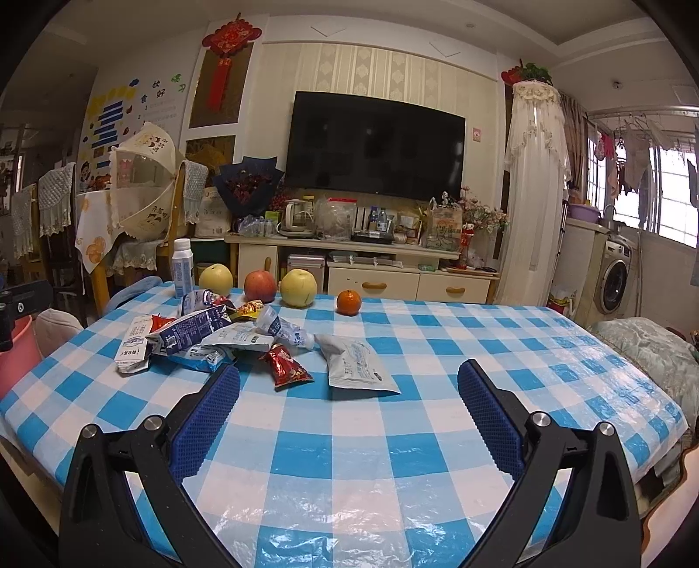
The point at [190, 132] is at a depth of 1.49 metres.
Measured point to point, the point at [368, 110] and the point at [190, 132] are 1.32 metres apart.
Of the point at [503, 479] and the point at [368, 110], the one farther from the camera is the point at [368, 110].
